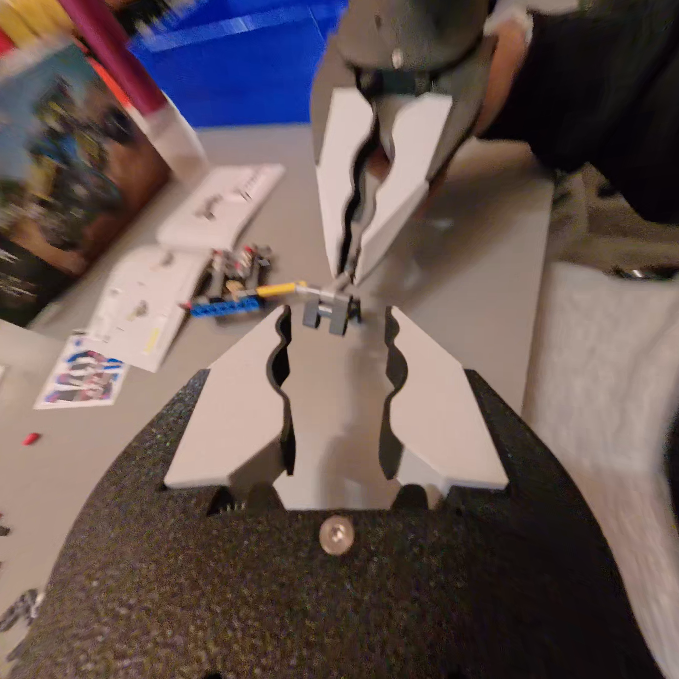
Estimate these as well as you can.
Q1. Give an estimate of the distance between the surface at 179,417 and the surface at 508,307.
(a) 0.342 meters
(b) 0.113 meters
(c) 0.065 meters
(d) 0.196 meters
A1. d

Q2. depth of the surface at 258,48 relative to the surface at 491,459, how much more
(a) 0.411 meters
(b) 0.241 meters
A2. b

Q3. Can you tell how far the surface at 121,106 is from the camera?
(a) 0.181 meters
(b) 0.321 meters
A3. b

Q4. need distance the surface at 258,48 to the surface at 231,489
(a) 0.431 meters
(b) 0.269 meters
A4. a

